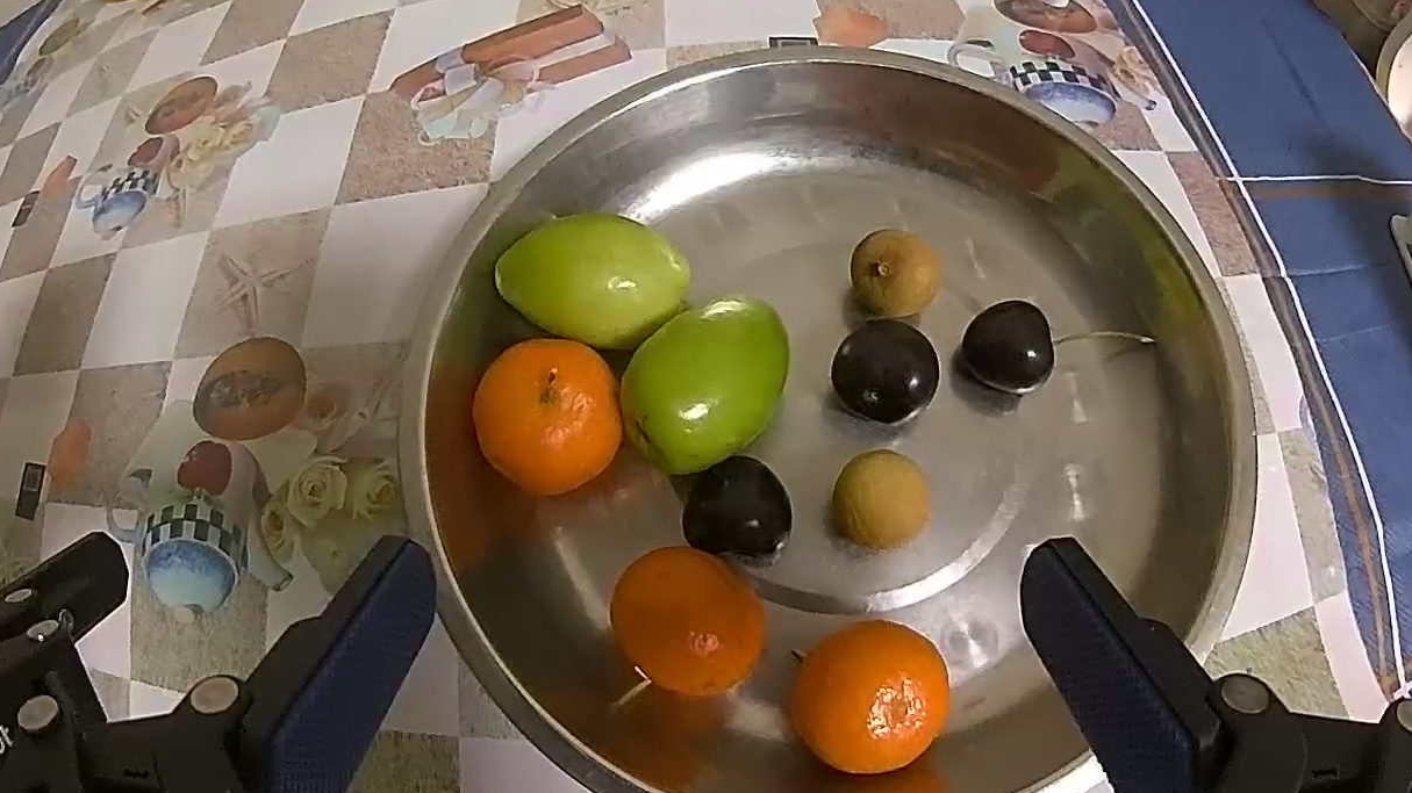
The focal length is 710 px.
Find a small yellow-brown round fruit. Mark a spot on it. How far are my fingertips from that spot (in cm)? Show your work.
Where the fingertips would meet: at (729, 538), depth ≈ 12.9 cm
Small yellow-brown round fruit: at (884, 499), depth ≈ 17.0 cm
Forward = object depth - fingertip depth = 17.0 - 12.9 = 4.1 cm
Right of the fingertips ≈ 3.9 cm
Down from the fingertips ≈ 0.2 cm
Distance = sqrt(forward^2 + right^2 + down^2) = sqrt(4.1^2 + 3.9^2 + 0.2^2) = 5.7 cm
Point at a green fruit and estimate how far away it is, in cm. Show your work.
Pixel: (703, 384)
Edge pixels: (639, 449), (776, 313)
Size in the image = sqrt((776 - 639)^2 + (449 - 313)^2) = 193 px
Physical size ≈ 5.0 cm
Depth = focal length * physical size / size in the image = 710 * 5.0 / 193 = 18.4 cm
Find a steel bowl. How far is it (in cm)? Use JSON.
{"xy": [761, 164], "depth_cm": 23.8}
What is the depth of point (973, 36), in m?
0.28
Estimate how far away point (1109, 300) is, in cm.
20.7
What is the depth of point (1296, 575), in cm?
16.9
